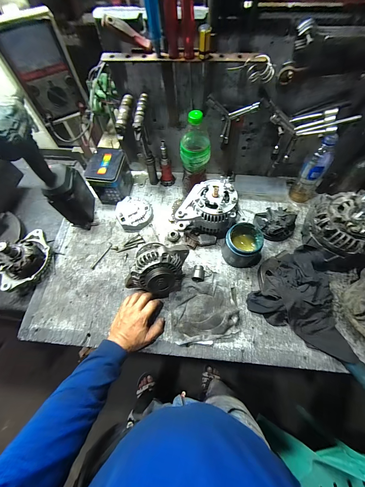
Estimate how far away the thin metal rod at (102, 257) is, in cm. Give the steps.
Endpoints: (112, 245), (91, 269)
Actual size ≈ 9.5 cm
Size in the image = √((112 - 91)² + (269 - 245)²) = 32 px
Focal length ≈ 200 px
Depth = focal length × actual size / size in the image = 200 × 9.5 / 32 = 59.4 cm
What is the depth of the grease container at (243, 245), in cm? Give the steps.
Endpoints: (242, 222), (242, 268)
Actual size ≈ 12.4 cm
Size in the image = 268 - 222 = 46 px
Depth = focal length × actual size / size in the image = 200 × 12.4 / 46 = 53.9 cm
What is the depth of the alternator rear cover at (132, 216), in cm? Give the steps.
Endpoints: (115, 213), (153, 214)
Actual size ≈ 12.3 cm
Size in the image = √((153 - 115)² + (214 - 213)²) = 38 px
Depth = focal length × actual size / size in the image = 200 × 12.3 / 38 = 64.7 cm
